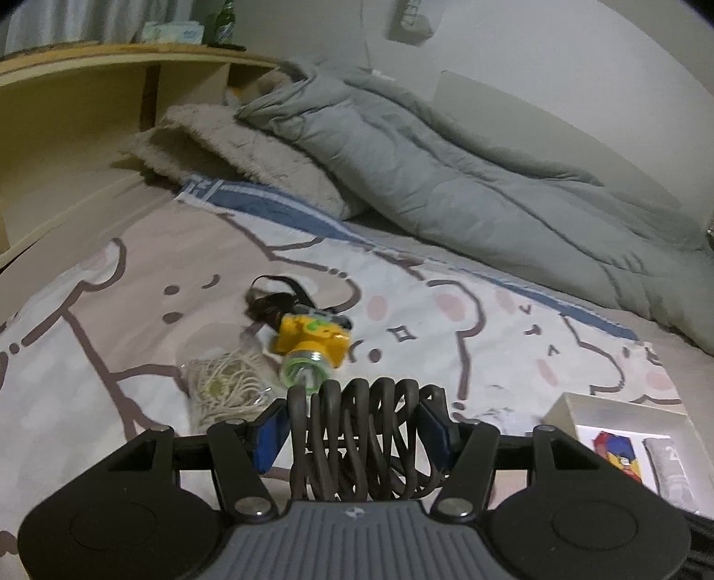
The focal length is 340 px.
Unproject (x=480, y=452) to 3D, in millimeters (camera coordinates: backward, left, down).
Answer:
(-78, -33, 42)

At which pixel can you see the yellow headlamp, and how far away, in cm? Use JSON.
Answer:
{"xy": [311, 343], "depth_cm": 32.5}

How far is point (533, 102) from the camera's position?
96.0 cm

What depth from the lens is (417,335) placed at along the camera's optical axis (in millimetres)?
420

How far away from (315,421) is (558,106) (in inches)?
51.72

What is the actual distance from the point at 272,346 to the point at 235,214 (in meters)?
0.275

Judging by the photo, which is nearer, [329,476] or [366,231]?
[329,476]

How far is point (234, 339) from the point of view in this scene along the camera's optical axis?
13.07 inches

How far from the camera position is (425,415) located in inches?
4.76

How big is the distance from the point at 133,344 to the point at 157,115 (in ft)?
2.977

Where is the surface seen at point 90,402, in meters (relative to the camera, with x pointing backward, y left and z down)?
(-0.211, 0.224, 0.087)

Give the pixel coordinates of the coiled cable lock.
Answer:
(362, 432)

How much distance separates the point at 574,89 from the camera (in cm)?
88.9

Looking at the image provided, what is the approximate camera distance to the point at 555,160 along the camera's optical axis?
950mm

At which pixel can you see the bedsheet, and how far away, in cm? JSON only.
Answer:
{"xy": [125, 290], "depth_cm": 33.0}

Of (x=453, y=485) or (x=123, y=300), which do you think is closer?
(x=453, y=485)

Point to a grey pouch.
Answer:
(671, 469)

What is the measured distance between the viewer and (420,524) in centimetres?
5.1

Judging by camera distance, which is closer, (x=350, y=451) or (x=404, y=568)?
(x=404, y=568)

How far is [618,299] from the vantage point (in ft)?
2.254

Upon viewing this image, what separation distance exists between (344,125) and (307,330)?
0.452 m
